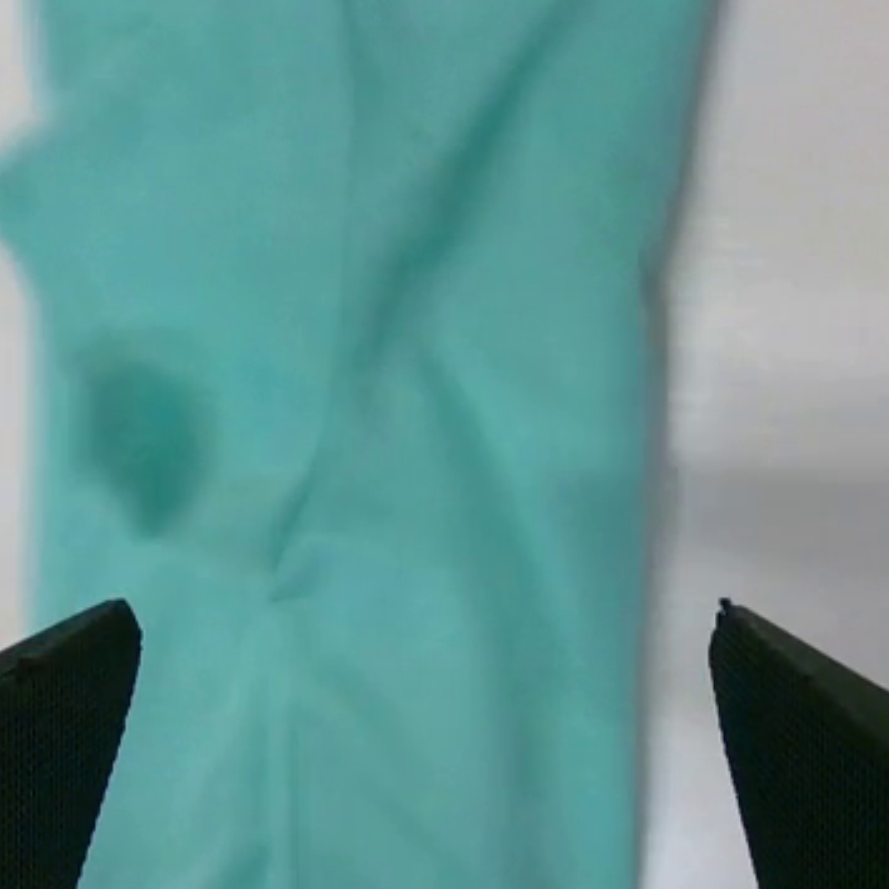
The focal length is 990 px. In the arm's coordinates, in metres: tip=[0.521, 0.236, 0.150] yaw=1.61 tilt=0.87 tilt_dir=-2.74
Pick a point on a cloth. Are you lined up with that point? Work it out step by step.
Cloth: pixel (362, 533)
Going straight down, the gripper lands at: (632, 536)
Offset right in the picture ≈ -0.083 m
Offset up in the picture ≈ -0.003 m
Picture right, in the arm's axes = (cos(yaw), sin(yaw)) = (cos(1.61), sin(1.61)) = (-0.039, 0.999)
Picture up, in the arm's axes = (-sin(yaw), cos(yaw)) = (-0.999, -0.039)
Move = offset right * picture right + offset up * picture up = -0.083 * (-0.039, 0.999) + (-0.003) * (-0.999, -0.039) = (0.006, -0.083) m
Target = tip + move = (0.521, 0.236) + (0.006, -0.083) = (0.527, 0.153) m
Length of the move = sqrt(0.006^2 + (-0.083)^2) = 0.083 m
Lined up (within 0.02 m)? 0.083 >= 0.02, so no
